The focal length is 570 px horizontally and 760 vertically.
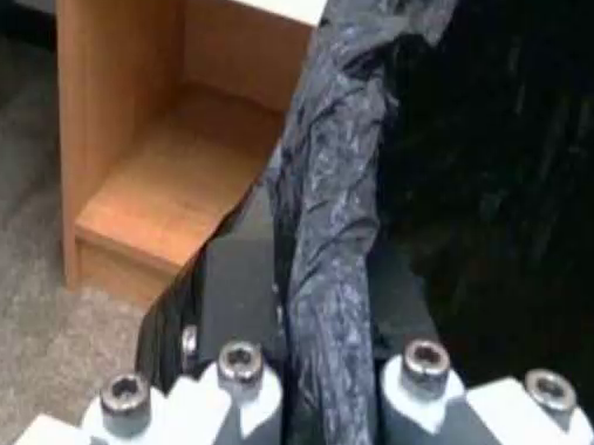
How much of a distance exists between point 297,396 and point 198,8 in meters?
0.731

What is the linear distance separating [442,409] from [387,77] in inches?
2.04

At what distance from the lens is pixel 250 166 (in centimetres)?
70.2

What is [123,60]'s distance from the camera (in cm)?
59.0

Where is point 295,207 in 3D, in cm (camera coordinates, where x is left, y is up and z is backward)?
(0.0, 0.2, -11.2)

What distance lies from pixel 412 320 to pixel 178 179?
571 millimetres

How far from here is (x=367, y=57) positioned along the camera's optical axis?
0.114 meters

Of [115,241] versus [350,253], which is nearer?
[350,253]

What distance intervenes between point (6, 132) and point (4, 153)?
0.125 ft

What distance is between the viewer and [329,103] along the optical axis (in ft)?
0.366

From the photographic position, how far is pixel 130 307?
61.0 centimetres

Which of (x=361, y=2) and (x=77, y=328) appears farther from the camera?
(x=77, y=328)

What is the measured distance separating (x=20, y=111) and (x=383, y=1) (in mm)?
804

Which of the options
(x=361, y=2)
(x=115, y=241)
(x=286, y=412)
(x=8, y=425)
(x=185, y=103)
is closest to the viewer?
(x=286, y=412)

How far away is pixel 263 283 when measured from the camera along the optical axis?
10.7 cm

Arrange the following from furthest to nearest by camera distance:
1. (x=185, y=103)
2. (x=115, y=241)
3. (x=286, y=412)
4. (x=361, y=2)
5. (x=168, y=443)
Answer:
(x=185, y=103), (x=115, y=241), (x=361, y=2), (x=286, y=412), (x=168, y=443)

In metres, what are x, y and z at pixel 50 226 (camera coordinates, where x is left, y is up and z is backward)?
(0.296, -0.004, -0.664)

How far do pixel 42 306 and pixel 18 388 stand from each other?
3.33 inches

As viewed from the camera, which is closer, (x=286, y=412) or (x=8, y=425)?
(x=286, y=412)

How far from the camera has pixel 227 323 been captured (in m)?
0.099

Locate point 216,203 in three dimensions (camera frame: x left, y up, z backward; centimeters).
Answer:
(9.2, 1.6, -63.8)

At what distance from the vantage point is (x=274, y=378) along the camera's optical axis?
9.2 cm

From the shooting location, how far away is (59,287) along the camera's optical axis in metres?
0.605
